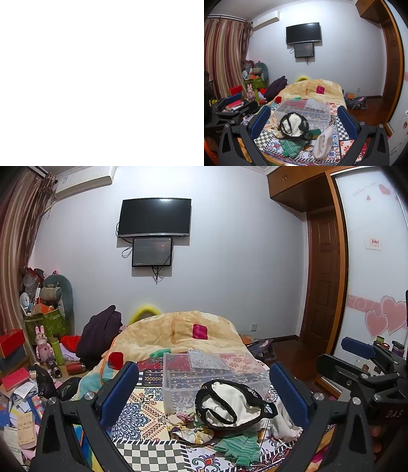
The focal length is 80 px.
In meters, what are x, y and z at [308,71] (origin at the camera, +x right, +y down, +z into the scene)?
(0.112, -0.274, 1.662)

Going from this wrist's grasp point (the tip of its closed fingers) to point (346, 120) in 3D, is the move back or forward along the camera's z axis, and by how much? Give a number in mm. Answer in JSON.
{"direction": "back", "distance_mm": 46}

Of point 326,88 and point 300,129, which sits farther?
point 326,88

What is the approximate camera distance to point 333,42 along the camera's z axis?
1361mm

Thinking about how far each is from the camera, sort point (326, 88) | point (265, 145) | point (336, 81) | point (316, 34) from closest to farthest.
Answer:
point (265, 145) < point (326, 88) < point (316, 34) < point (336, 81)

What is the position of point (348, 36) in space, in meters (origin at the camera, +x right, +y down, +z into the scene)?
(0.959, -1.024, 1.232)

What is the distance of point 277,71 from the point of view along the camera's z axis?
1.81m

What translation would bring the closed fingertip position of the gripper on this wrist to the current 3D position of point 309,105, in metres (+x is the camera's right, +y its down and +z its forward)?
(0.034, 0.087, 0.337)

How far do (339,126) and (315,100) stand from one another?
0.34m

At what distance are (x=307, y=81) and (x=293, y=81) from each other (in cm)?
91.7

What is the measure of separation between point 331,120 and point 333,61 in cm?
137.4

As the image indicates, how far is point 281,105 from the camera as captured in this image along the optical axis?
40.0 cm

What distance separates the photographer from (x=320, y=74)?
162.2 centimetres

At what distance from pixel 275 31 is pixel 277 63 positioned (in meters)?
0.85

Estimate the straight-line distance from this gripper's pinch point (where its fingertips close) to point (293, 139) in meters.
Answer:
0.20

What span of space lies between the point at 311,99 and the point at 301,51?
115.9 centimetres

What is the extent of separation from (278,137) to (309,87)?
65.0cm

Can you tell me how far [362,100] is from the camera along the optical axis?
3.694 feet

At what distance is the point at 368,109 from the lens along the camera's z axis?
1.13 m

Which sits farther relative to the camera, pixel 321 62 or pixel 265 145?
pixel 321 62

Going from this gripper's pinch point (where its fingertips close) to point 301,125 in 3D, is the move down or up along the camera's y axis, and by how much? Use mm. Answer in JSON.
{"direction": "down", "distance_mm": 100}

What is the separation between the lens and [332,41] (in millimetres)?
1357

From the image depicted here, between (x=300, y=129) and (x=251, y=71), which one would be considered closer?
(x=300, y=129)

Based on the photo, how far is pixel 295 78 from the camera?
1767mm

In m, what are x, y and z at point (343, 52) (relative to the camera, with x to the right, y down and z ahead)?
(0.817, -0.660, 1.376)

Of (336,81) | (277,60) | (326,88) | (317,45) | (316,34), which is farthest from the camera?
(277,60)

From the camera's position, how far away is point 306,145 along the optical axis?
0.773 ft
